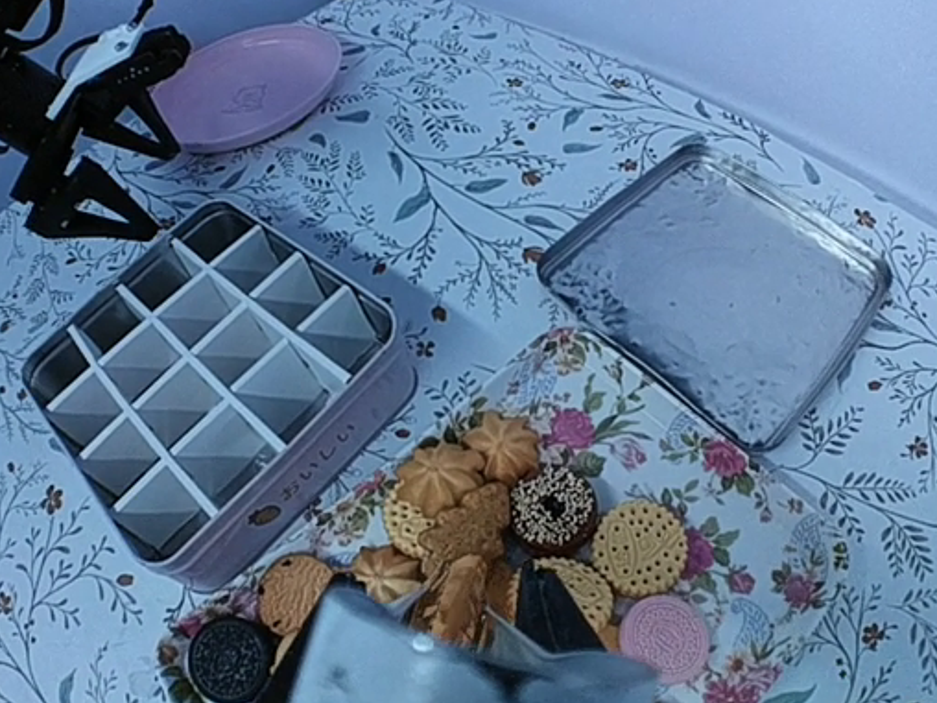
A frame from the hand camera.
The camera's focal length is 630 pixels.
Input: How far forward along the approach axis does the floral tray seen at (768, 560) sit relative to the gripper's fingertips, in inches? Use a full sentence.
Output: Along the tool axis, the floral tray seen at (768, 560) sits beyond the tool tip by 4.4in.
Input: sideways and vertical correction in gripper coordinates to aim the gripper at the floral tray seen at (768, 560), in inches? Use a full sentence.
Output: In the gripper's frame, pointing the fingers straight at the floral tray seen at (768, 560) calls for a shift of 6.4in right and 5.9in down.
